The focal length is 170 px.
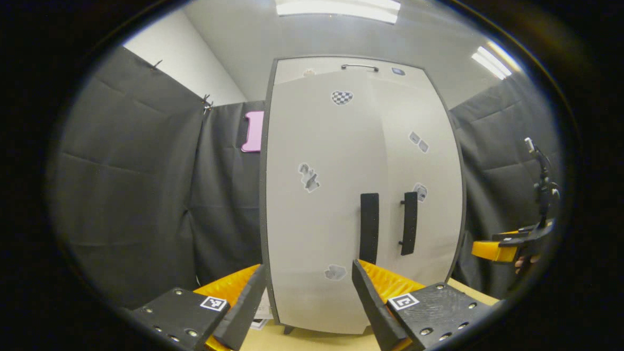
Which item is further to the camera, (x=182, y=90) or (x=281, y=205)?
(x=182, y=90)

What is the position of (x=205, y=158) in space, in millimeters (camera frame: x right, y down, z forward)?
(-688, -134, 943)

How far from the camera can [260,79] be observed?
1882 mm

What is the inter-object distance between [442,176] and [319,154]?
30.0 cm

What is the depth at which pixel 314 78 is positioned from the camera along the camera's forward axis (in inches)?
15.43

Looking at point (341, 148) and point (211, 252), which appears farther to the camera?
point (211, 252)

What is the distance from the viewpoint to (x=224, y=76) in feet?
5.087

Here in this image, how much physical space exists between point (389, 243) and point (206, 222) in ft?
3.229

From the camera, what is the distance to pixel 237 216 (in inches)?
34.03

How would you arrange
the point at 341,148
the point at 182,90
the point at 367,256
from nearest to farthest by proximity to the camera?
the point at 367,256 < the point at 341,148 < the point at 182,90

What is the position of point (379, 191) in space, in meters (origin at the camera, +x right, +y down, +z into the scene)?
(0.139, 0.036, 0.324)

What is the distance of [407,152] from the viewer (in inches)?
13.04

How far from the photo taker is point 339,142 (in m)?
0.352

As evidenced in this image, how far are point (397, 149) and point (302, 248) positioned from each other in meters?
0.318

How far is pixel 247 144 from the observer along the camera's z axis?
3.202ft

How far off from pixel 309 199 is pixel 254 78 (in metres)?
2.290

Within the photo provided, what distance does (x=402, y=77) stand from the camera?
37.3cm

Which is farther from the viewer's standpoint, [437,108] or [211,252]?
[211,252]

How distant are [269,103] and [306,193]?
283mm

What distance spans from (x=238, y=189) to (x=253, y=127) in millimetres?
457

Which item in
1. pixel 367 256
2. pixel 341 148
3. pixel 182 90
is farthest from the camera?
pixel 182 90

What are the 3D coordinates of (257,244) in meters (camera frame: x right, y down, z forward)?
(-0.297, 0.431, 0.832)

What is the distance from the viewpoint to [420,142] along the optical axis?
0.332m
